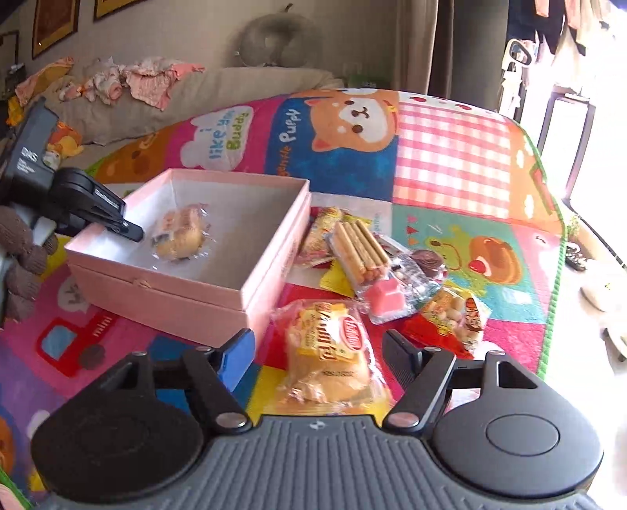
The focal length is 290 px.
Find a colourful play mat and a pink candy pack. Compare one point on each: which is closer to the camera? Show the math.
Colourful play mat: at (450, 157), depth: about 39.7 cm
Pink candy pack: at (385, 298), depth: about 24.4 cm
Compare the depths: 24.4 < 39.7
Answer: pink candy pack
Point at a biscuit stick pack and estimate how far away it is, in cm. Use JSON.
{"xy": [361, 251], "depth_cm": 27.5}
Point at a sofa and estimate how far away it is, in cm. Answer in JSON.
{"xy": [235, 86], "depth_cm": 94.2}
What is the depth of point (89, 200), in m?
0.18
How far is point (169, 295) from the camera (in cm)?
18.6
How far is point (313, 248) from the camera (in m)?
0.31
